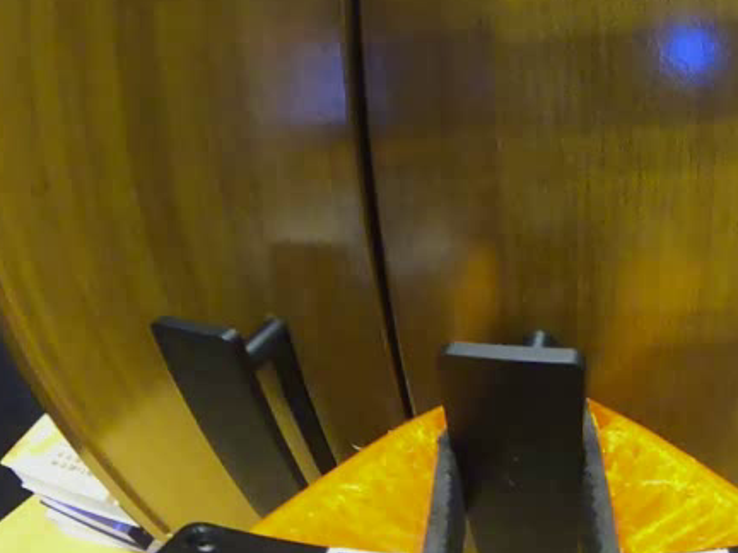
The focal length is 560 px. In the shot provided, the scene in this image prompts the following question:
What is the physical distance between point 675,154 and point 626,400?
3.10 inches

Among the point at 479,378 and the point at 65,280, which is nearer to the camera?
the point at 479,378

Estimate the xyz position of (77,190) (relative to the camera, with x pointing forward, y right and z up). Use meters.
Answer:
(0.192, -0.117, 0.031)

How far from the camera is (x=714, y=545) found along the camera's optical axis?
64 mm

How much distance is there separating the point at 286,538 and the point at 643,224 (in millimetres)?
103

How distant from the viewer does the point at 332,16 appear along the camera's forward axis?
116 mm

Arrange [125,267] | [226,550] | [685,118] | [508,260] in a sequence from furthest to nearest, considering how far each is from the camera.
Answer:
[125,267], [508,260], [685,118], [226,550]

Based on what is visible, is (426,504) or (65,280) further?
(65,280)

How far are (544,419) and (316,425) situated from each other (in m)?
0.097

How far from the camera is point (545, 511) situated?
117 mm

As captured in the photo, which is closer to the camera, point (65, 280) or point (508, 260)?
point (508, 260)

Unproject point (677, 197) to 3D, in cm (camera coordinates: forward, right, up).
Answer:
(10.3, 6.6, 1.8)

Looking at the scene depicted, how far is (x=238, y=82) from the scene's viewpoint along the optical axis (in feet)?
0.449

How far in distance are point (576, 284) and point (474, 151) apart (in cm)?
4.4

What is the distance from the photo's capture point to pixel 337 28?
0.385ft

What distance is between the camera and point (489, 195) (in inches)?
4.77

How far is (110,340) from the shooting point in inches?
9.10

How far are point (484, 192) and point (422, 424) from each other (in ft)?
0.219

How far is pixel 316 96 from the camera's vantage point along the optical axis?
0.421 feet

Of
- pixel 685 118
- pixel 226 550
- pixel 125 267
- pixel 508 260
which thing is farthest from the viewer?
pixel 125 267

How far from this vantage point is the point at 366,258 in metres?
0.146

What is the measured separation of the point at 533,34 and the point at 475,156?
3.3 centimetres

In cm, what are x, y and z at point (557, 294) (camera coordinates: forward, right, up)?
(12.7, 4.5, -0.6)
